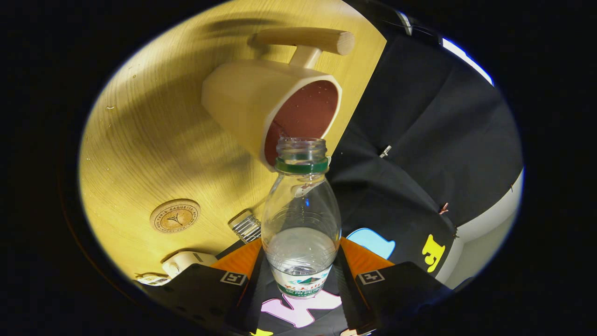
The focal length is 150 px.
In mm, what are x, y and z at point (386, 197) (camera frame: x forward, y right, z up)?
(831, 517, -160)

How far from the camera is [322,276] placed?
99 mm

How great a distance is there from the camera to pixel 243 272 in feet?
0.243

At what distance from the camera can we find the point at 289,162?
0.088 meters

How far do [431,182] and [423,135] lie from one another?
1.340 ft

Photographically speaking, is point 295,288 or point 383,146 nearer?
point 295,288

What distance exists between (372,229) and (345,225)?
6.36 inches

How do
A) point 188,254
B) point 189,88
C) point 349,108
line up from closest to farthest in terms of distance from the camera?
point 189,88 → point 188,254 → point 349,108

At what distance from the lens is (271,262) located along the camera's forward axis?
99mm

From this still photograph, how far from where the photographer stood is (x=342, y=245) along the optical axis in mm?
114

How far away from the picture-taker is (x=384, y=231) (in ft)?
2.211

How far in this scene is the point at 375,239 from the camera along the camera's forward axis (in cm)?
63.8

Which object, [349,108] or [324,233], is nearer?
[324,233]

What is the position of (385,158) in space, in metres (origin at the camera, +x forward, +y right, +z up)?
(0.948, 0.578, 0.124)

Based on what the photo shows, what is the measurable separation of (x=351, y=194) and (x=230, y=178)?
0.686 m

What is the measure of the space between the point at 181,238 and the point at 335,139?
605 millimetres

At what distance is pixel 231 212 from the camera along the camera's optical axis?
0.327 metres

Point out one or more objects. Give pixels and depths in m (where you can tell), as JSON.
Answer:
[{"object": "bottle", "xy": [301, 219], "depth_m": 0.091}, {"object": "counter", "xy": [140, 140]}, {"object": "cup", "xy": [270, 105]}]
